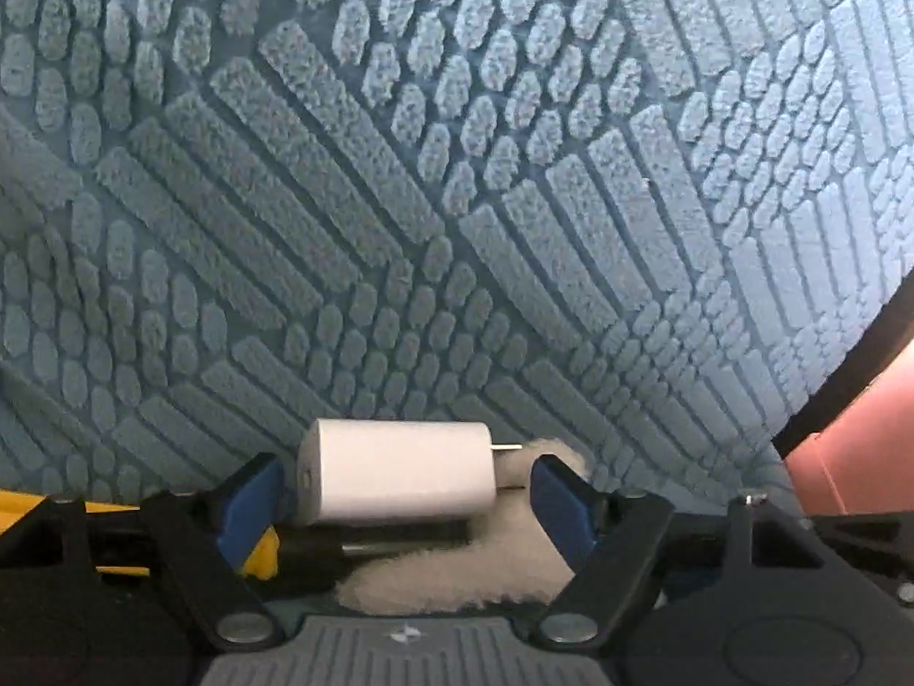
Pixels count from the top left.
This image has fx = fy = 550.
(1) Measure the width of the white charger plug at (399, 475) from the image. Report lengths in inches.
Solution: Around 1 inch.
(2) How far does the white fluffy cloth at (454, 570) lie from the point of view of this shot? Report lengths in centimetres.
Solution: Around 15 centimetres.
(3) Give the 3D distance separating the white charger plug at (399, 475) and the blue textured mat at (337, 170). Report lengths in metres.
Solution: Around 0.08 metres.
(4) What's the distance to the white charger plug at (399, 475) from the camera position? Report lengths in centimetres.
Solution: Around 14 centimetres.
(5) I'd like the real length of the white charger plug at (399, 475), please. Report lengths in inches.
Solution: Around 2 inches.
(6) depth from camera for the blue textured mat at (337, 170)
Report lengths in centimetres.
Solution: Around 11 centimetres.
